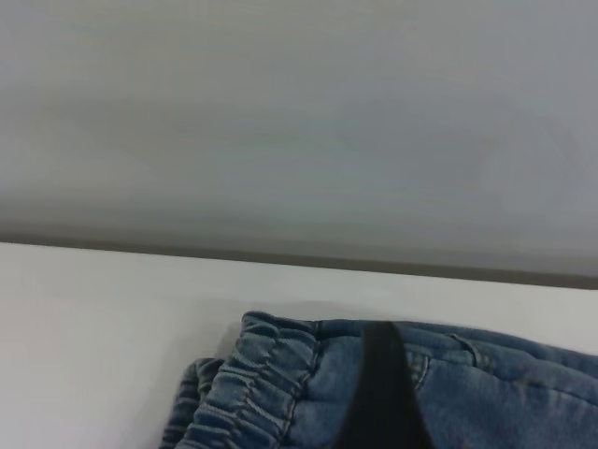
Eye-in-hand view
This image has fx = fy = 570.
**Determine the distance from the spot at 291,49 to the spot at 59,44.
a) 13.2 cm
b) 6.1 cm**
a

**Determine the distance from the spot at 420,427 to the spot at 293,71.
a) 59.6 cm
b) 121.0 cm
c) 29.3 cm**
c

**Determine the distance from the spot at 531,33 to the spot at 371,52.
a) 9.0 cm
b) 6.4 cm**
a

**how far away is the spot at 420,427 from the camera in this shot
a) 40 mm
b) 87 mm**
b

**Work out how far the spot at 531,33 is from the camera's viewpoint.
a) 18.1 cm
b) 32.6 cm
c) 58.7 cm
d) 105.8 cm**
b

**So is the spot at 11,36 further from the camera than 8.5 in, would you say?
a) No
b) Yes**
b

